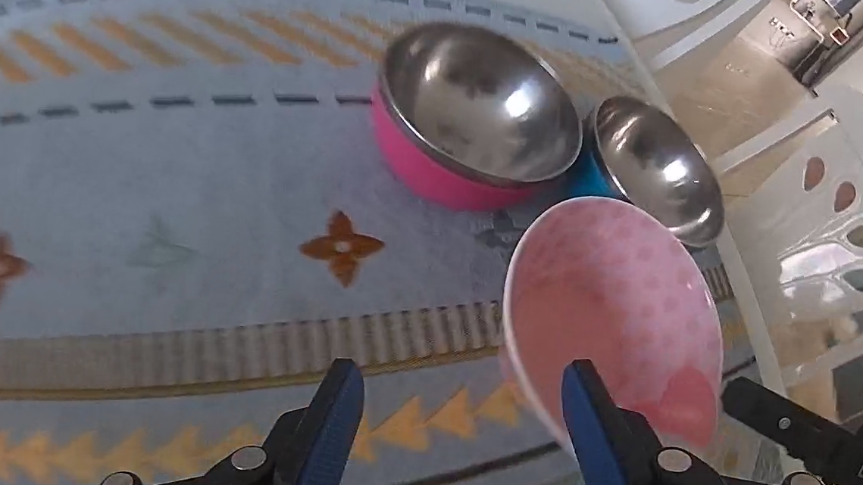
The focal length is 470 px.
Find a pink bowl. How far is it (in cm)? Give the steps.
Location: (428, 180)
Edge pixels: (374, 126), (507, 206)
Apparent size = √((507 − 374)² + (206 − 126)²) = 155 px
Real size ≈ 8.1 cm
Depth = focal length × real size ÷ apparent size = 470 × 8.1 ÷ 155 = 24.6 cm
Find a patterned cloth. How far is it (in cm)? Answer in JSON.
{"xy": [133, 214], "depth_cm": 19.7}
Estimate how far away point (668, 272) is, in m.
0.25
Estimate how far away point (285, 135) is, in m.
0.25
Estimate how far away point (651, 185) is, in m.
0.31
